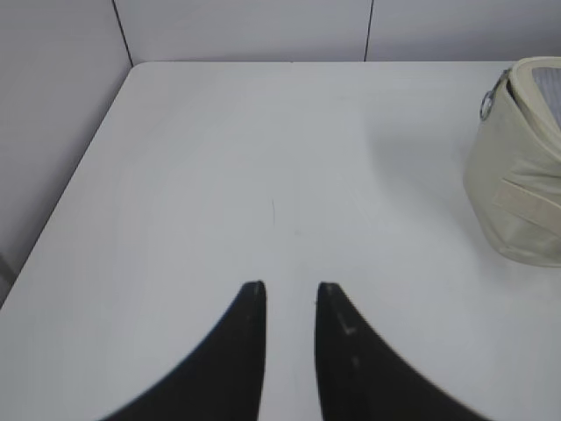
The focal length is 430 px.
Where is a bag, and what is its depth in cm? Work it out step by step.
Position in the image: (516, 175)
Edges: (511, 65), (511, 260)
Span in the image = 260 − 65 = 195 px
True span ≈ 18.2 cm
Depth = focal length × true span / span in the image = 430 × 18.2 / 195 = 40.1 cm
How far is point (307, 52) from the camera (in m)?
0.697
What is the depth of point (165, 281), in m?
0.405
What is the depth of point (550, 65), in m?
0.399
